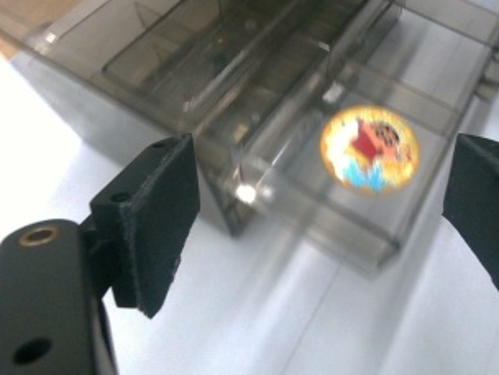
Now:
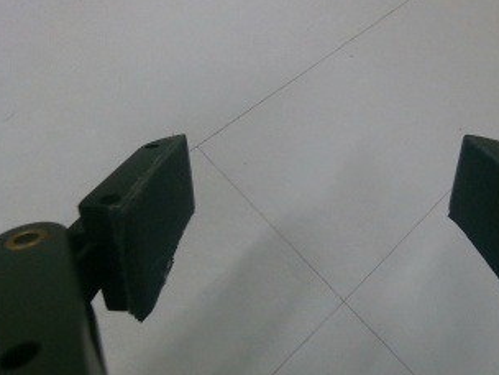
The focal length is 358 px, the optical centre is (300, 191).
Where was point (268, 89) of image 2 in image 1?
out of view
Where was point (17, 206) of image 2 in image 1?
out of view
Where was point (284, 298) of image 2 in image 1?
out of view
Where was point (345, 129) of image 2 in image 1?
out of view
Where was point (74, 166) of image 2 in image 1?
out of view
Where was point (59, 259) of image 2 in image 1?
on the gripper
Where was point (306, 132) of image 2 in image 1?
out of view
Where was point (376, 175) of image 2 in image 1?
out of view
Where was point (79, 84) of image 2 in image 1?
out of view
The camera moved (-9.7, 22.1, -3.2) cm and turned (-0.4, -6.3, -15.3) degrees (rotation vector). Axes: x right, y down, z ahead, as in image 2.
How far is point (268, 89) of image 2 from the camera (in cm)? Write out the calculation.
In image 1: out of view, so can't triangulate
Depth by eye ≈ 17.8 cm
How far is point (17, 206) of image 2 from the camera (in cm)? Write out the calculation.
In image 1: out of view, so can't triangulate
Depth by eye ≈ 14.6 cm
